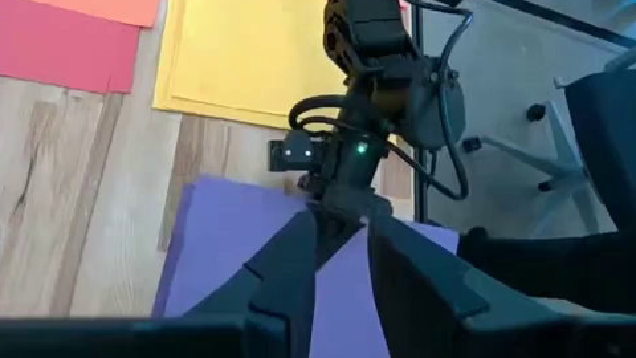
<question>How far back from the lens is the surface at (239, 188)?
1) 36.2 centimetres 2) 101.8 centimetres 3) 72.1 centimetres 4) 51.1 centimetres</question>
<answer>4</answer>
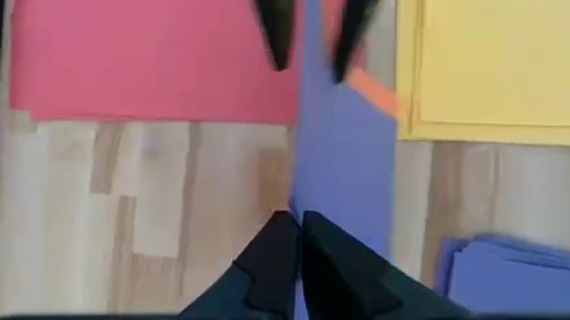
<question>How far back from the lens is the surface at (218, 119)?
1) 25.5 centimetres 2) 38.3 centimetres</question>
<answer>2</answer>
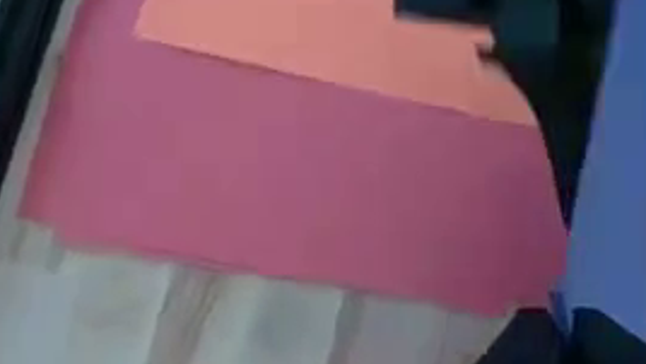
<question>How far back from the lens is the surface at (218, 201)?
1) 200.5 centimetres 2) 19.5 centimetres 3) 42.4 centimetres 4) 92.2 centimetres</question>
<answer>3</answer>
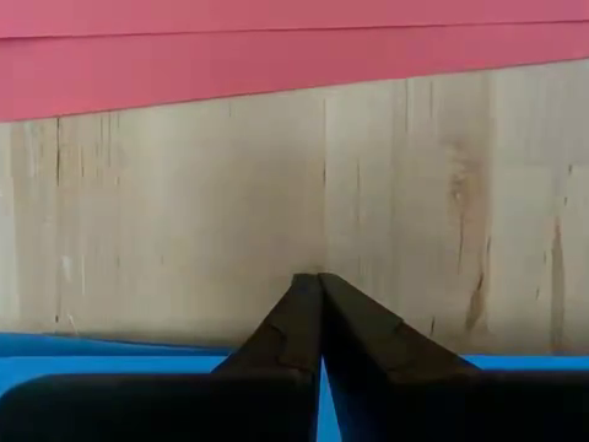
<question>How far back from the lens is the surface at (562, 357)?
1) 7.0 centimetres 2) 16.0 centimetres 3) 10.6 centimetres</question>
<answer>3</answer>
